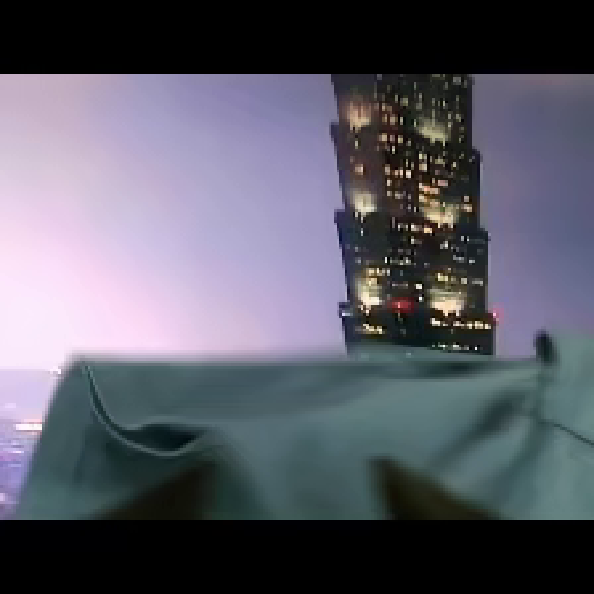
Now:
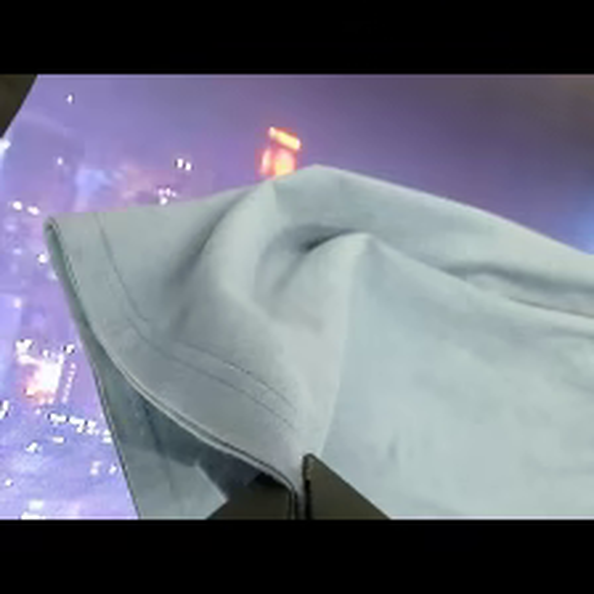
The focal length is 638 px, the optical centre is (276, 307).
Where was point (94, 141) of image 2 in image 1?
out of view
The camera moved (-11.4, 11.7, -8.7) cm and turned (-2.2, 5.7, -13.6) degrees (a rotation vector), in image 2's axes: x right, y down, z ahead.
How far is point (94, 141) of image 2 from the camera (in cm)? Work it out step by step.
In image 1: out of view, so can't triangulate
Depth ≈ 33.7 cm
